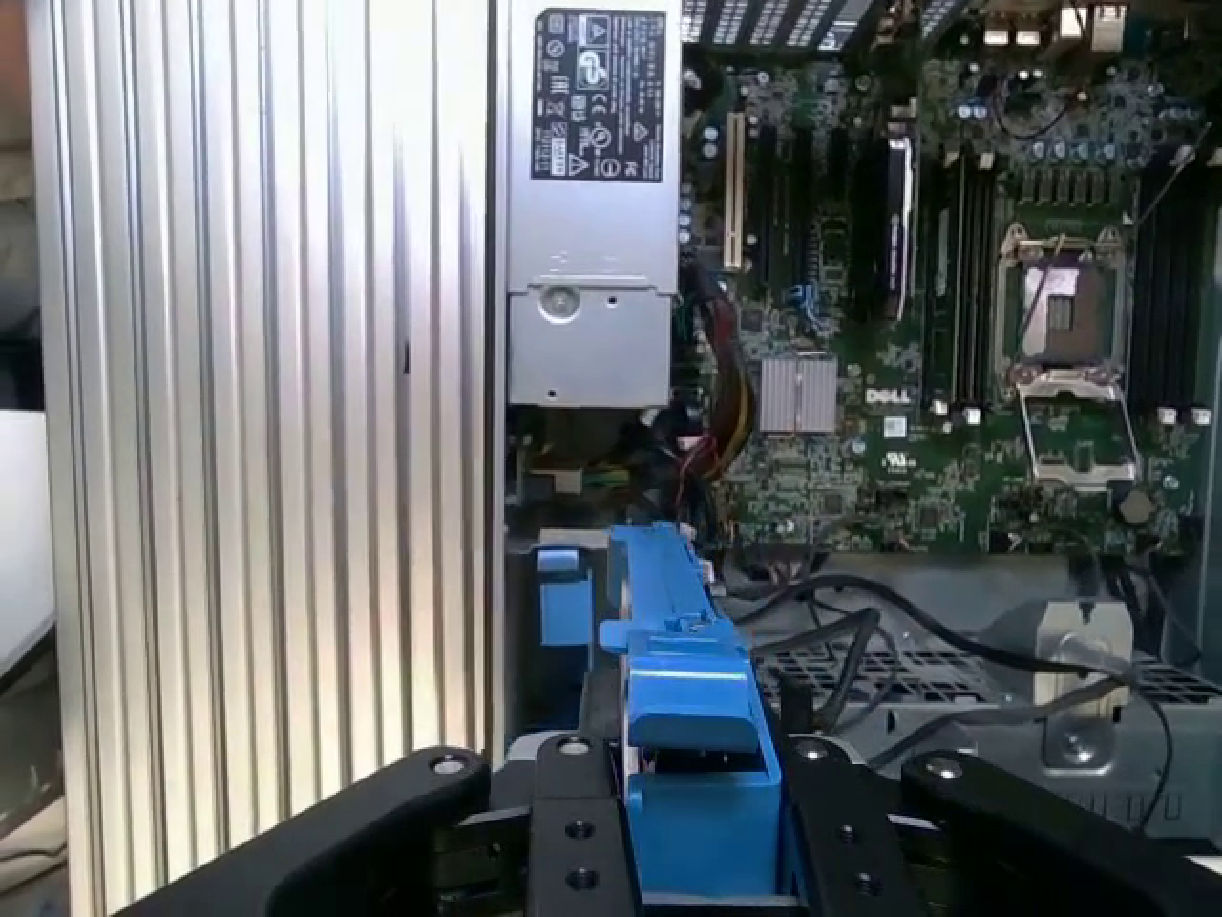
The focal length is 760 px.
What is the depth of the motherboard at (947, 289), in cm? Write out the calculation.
Physical span: about 29.1 cm
Edge pixels: (943, 550), (951, 57)
Span in the image = sqrt((951 - 943)^2 + (550 - 57)^2) = 493 px
Distance = focal length * physical span / span in the image = 760 * 29.1 / 493 = 44.9 cm
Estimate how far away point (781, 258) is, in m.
0.447
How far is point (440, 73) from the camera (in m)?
0.465
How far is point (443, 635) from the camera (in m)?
0.490
